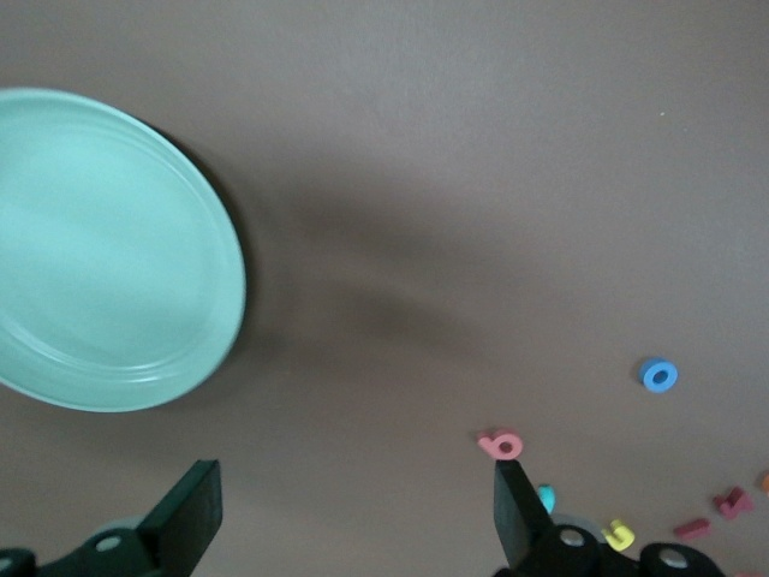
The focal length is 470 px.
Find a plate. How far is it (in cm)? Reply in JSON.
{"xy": [124, 275], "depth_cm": 30.3}
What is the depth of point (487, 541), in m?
0.40
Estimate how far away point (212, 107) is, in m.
0.28
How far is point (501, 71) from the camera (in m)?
0.27
